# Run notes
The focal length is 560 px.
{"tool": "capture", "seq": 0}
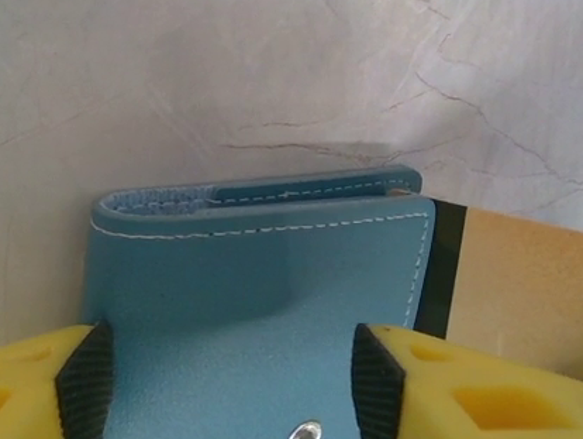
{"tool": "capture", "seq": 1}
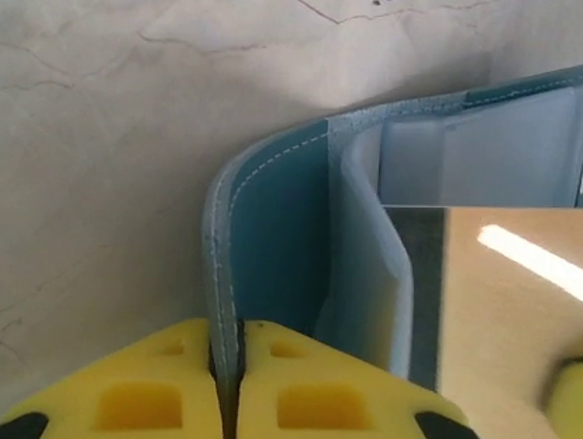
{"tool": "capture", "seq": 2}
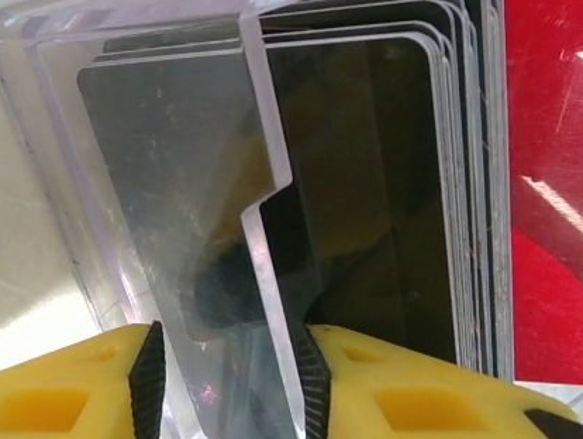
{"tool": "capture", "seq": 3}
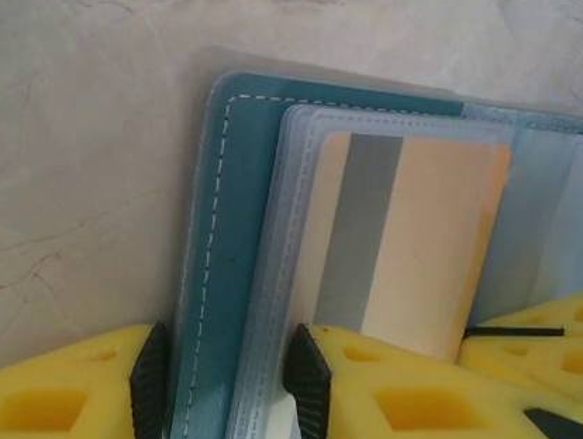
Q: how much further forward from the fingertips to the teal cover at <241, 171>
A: 7 millimeters
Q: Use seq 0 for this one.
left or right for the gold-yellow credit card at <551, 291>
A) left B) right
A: B) right
